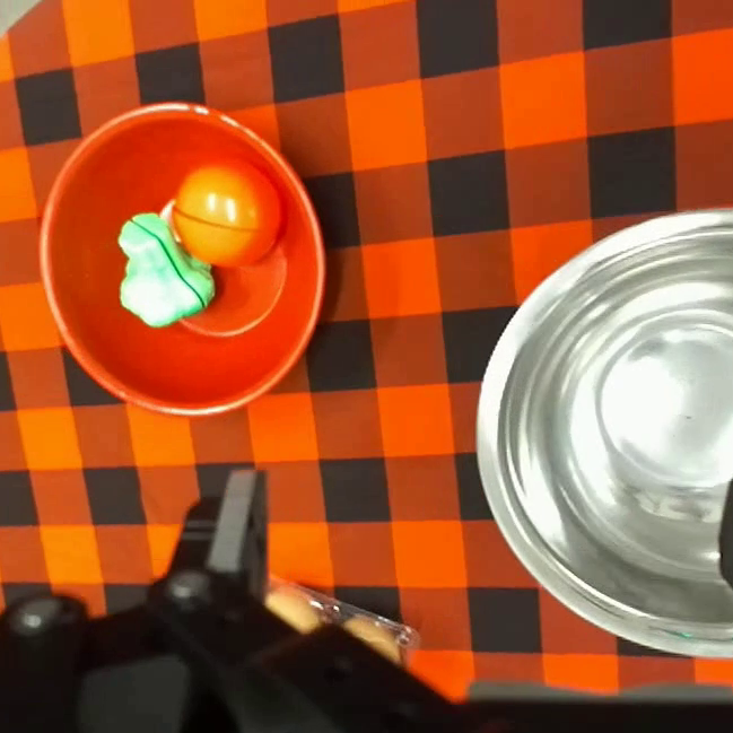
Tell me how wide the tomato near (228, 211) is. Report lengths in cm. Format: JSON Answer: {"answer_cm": 6.0}
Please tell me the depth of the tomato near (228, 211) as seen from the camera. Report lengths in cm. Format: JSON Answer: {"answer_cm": 43.1}
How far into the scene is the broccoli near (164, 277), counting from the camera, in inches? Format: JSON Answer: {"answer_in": 17.5}
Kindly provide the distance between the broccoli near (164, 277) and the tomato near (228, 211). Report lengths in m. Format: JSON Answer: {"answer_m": 0.050}
